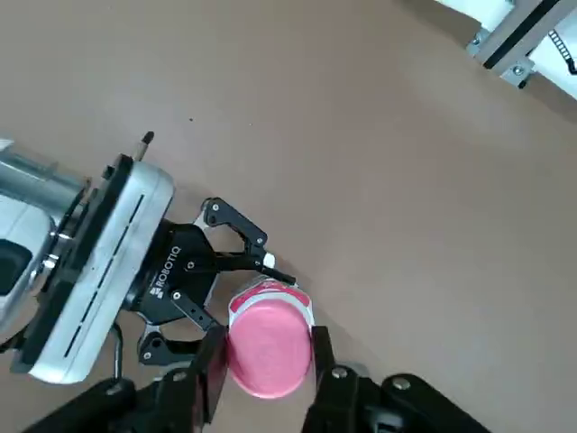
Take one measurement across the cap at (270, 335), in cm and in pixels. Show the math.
Physical span: about 4.1 cm
Edge pixels: (270, 299), (270, 398)
Apparent span = 398 - 299 = 99 px
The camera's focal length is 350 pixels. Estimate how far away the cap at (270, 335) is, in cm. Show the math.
Depth = focal length * physical span / apparent span = 350 * 4.1 / 99 = 14.5 cm
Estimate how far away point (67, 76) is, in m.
0.41
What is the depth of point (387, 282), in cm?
36.7
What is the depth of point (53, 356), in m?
0.17
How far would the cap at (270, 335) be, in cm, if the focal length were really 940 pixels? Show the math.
Depth = focal length * physical span / apparent span = 940 * 4.1 / 99 = 38.9 cm
